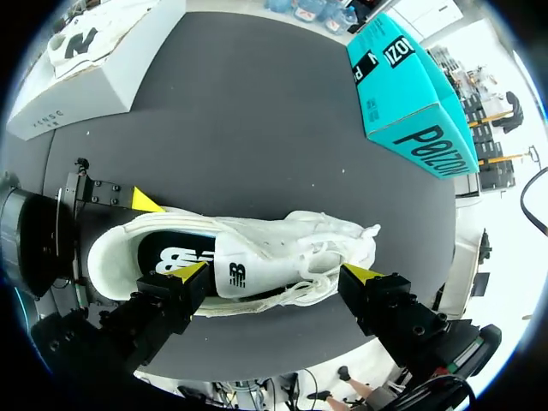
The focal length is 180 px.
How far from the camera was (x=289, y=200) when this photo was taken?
0.23 metres

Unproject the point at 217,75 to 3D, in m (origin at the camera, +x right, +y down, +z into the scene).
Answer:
(-0.083, -0.182, 0.206)

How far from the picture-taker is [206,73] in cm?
20.1

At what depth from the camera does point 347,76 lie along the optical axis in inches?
11.25

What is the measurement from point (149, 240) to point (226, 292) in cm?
8.8

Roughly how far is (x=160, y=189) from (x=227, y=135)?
0.337 feet

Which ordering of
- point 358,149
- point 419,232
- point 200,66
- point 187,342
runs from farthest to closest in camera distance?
point 419,232, point 358,149, point 200,66, point 187,342

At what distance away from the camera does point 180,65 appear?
0.615 feet

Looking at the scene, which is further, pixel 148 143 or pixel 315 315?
pixel 315 315

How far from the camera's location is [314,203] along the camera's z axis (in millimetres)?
237

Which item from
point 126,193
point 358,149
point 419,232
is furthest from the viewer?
point 419,232

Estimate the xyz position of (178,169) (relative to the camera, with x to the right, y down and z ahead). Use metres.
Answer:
(-0.112, -0.038, 0.186)

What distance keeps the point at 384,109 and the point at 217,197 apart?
284 millimetres

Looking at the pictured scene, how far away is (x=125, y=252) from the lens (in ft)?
0.34

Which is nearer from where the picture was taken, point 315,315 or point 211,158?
point 211,158

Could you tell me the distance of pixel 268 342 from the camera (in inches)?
8.02

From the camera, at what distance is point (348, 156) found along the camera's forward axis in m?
0.26

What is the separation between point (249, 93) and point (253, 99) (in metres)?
0.01

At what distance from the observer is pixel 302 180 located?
0.767 feet

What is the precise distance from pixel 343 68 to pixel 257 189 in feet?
1.05

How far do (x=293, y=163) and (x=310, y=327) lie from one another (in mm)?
243

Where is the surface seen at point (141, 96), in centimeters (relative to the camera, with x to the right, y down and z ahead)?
(-18.7, -14.8, 16.9)

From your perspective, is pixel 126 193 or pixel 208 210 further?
pixel 208 210
